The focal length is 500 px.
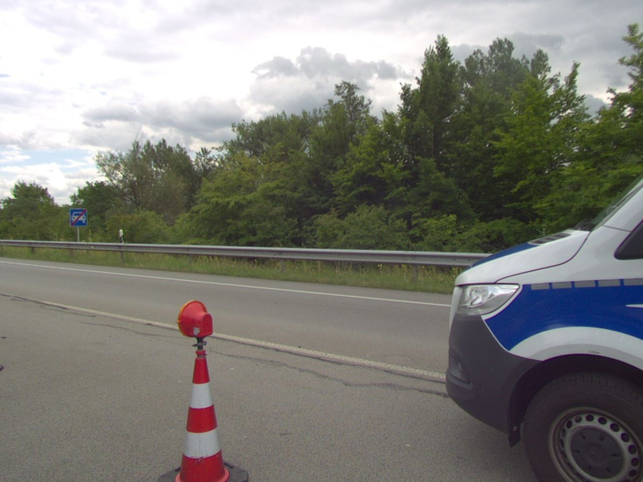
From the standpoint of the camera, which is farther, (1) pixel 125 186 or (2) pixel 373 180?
(1) pixel 125 186

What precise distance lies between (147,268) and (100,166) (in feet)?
125

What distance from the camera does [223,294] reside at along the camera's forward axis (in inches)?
416

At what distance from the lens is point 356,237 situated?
16067 millimetres

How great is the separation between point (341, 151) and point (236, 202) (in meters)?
5.39

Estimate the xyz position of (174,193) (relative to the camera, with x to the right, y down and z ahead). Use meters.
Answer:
(-15.31, -4.81, 51.11)

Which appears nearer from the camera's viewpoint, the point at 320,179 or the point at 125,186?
the point at 320,179

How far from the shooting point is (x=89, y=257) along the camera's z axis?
1939 cm

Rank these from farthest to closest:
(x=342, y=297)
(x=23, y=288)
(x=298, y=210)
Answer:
(x=298, y=210) > (x=23, y=288) > (x=342, y=297)

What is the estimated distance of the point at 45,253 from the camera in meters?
25.2

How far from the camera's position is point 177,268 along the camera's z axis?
610 inches

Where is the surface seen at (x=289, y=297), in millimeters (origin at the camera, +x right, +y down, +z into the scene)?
(-647, 1105, 10078)

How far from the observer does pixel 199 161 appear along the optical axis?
78154 millimetres

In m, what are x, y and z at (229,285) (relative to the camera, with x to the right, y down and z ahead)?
(-2.21, 1.05, 11.97)

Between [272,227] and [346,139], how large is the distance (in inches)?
214

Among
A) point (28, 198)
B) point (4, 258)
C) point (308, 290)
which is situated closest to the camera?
point (308, 290)

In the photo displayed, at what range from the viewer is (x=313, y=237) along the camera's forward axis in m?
20.2

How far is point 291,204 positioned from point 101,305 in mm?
15625

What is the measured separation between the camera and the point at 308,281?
1232 centimetres

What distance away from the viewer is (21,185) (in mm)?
60739

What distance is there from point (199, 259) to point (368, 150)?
7384 mm

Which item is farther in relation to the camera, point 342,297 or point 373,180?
point 373,180

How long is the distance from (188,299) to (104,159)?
45.4 meters
